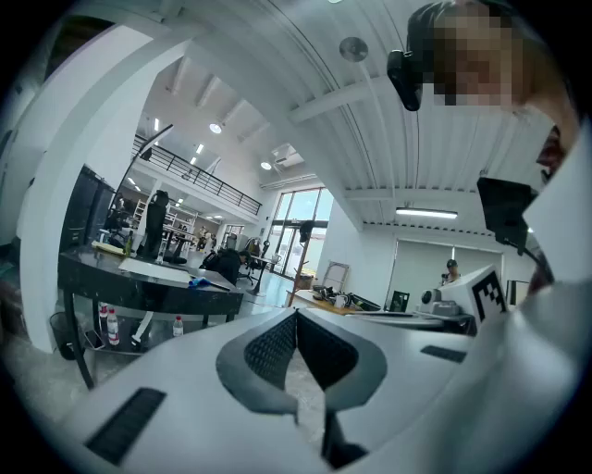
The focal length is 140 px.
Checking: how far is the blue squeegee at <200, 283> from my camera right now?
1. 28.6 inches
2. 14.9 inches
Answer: 1
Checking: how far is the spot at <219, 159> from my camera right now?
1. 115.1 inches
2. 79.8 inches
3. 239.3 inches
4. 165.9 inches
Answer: 3
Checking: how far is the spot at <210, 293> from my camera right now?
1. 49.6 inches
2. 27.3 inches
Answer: 2
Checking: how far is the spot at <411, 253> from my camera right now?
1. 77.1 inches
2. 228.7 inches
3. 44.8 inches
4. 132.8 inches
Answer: 4
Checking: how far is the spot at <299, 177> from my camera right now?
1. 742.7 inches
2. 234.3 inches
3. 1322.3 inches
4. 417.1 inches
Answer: 2
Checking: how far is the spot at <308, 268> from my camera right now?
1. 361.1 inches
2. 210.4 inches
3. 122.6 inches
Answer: 2
